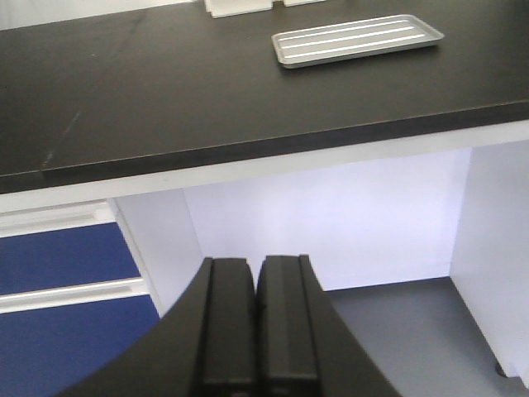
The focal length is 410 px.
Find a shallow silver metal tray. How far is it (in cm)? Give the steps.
Pixel: (366, 37)
Edge pixels: (276, 52), (430, 27)
Size in the image = sqrt((430 - 276)^2 + (52 - 27)^2) = 156 px
True size ≈ 23.6 cm
Depth = focal length * true size / size in the image = 410 * 23.6 / 156 = 62.0 cm
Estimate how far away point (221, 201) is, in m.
1.007
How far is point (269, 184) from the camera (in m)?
0.984
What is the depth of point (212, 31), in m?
0.807
